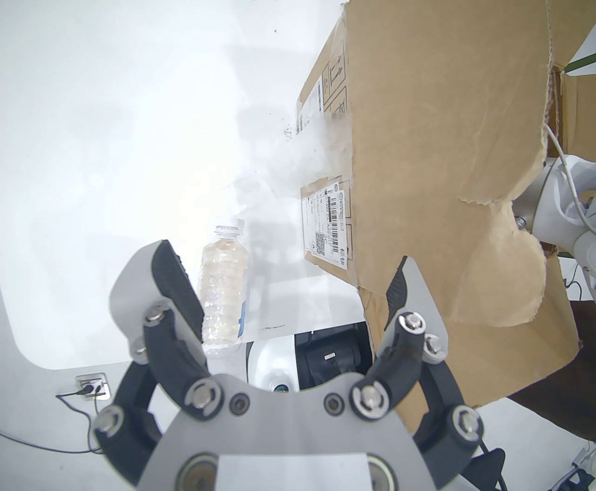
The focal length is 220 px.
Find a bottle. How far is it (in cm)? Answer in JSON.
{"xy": [222, 295], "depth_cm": 29.1}
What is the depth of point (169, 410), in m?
0.942
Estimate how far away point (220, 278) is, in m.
0.292
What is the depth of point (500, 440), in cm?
140.4
